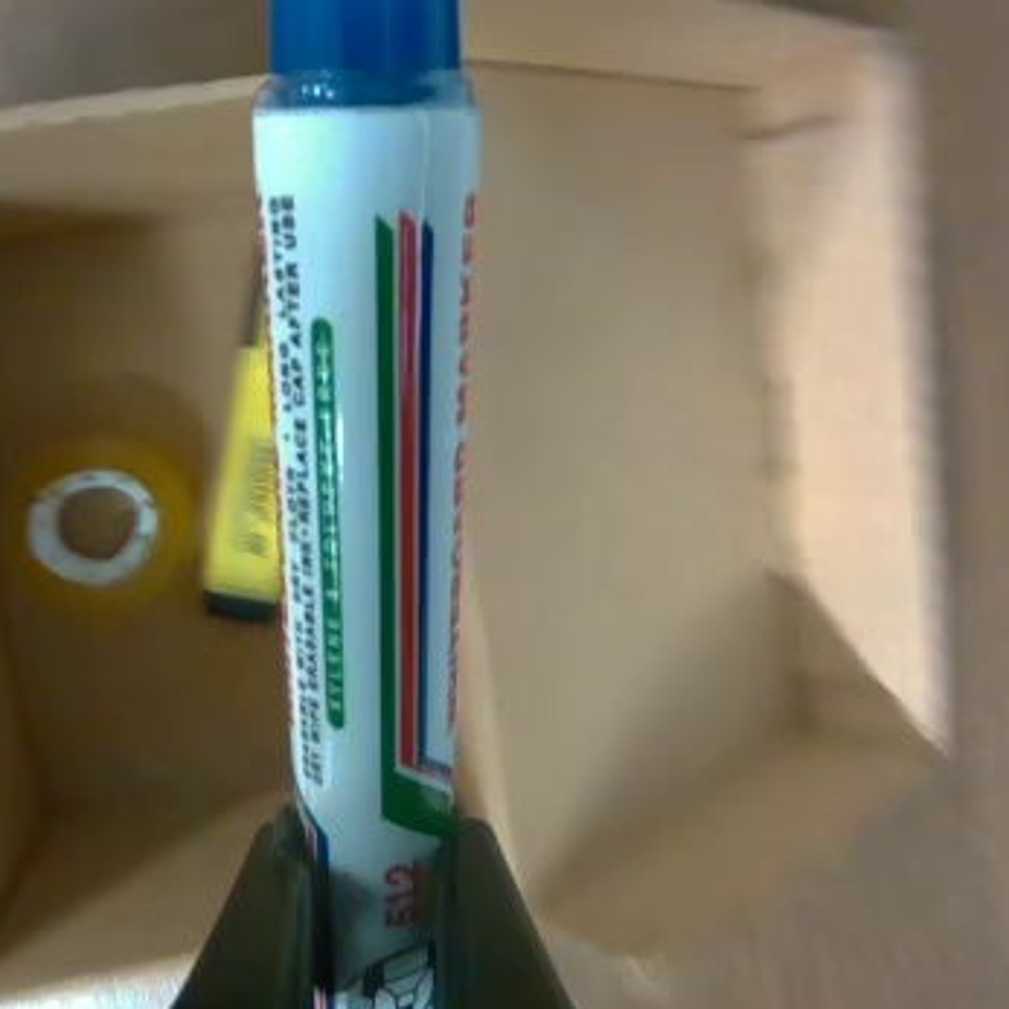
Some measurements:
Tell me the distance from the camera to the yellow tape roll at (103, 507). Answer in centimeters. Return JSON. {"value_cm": 29.2}
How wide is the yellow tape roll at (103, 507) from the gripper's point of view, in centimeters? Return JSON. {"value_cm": 5.6}
